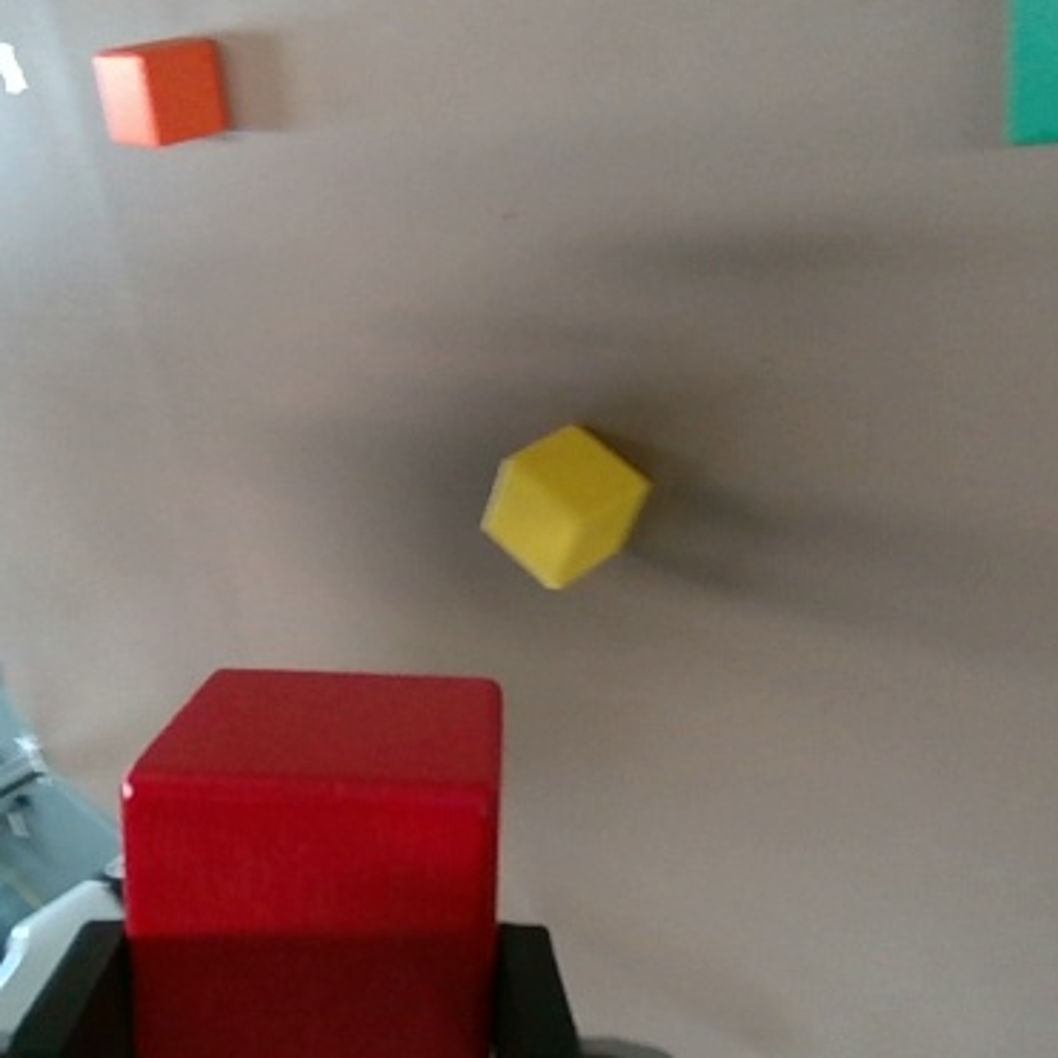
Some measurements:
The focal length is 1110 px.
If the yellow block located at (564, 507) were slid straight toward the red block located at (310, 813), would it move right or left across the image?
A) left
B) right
A) left

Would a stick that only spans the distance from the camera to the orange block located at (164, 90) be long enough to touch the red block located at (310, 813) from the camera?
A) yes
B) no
A) yes

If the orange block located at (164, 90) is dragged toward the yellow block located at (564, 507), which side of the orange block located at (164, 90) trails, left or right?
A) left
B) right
A) left

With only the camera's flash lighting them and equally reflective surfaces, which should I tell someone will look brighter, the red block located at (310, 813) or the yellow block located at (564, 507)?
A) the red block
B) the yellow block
A) the red block

